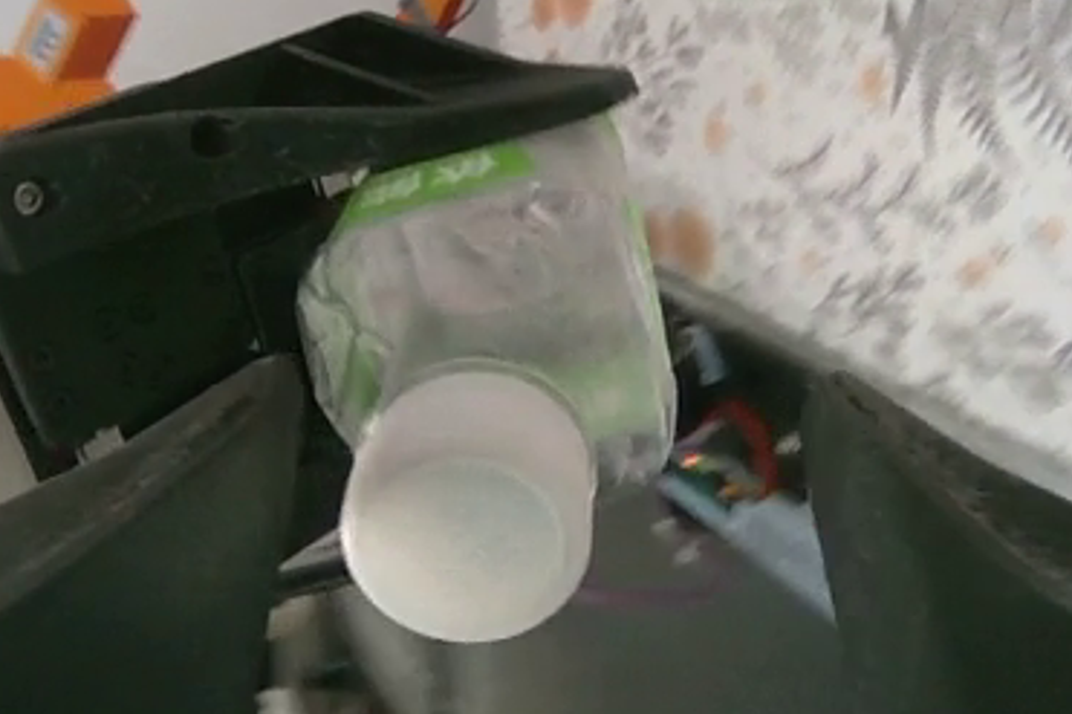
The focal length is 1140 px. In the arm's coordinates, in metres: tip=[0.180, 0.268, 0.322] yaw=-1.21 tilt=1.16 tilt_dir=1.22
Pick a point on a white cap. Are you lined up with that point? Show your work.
White cap: pixel (472, 492)
Going straight down, the gripper lands at: (550, 387)
Error right in the picture ~ 0.006 m (measured parallel to the ground, though from here the point appears left of the landing spot)
Error up in the picture ~ -0.009 m
Picture right, in the arm's axes = (cos(yaw), sin(yaw)) = (cos(-1.21), sin(-1.21)) = (0.353, -0.936)
Picture up, in the arm's axes = (-sin(yaw), cos(yaw)) = (0.936, 0.353)
Move = error right * picture right + error up * picture up = 0.006 * (0.353, -0.936) + (-0.009) * (0.936, 0.353) = (-0.006, -0.009) m
New position = tip + move = (0.180, 0.268) + (-0.006, -0.009) = (0.174, 0.259) m
Length of the move = sqrt((-0.006)**2 + (-0.009)**2) = 0.011 m
Lined up (within 0.02 m)? 0.011 < 0.02, so yes
